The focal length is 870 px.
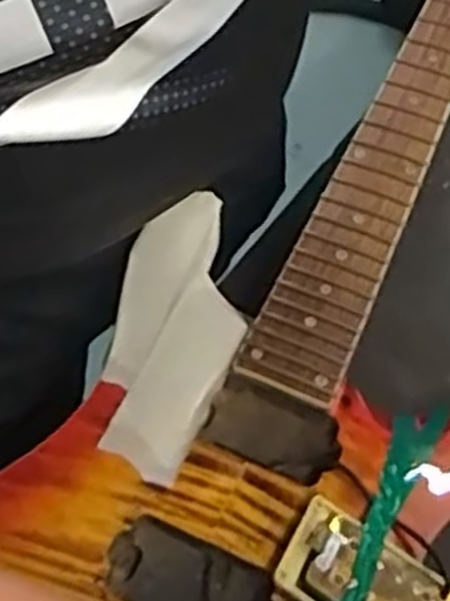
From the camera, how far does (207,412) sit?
0.48 m

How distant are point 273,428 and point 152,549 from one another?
0.294 ft

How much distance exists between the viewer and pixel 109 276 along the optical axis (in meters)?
0.55

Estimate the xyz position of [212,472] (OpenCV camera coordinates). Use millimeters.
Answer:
(-6, 86, 461)

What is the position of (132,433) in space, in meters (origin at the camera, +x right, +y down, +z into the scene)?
(-0.049, 0.069, 0.476)

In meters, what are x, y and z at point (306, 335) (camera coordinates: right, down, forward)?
(0.046, 0.018, 0.494)

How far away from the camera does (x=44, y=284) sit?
1.717 ft

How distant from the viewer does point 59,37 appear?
0.857ft

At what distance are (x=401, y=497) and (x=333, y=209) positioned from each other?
177 millimetres

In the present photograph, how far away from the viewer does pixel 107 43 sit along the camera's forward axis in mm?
266

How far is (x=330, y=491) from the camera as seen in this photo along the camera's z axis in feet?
1.49

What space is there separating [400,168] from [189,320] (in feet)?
0.57

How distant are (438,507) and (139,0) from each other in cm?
30.4

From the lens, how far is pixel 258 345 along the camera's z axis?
19.37 inches

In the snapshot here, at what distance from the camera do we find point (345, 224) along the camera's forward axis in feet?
1.75

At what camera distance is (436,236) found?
595 mm
